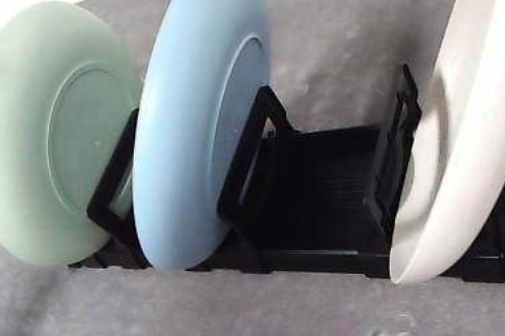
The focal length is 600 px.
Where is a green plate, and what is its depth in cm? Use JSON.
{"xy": [56, 89], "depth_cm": 40.0}
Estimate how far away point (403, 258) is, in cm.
29.5
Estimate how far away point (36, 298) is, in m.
0.55
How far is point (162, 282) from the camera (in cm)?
47.8
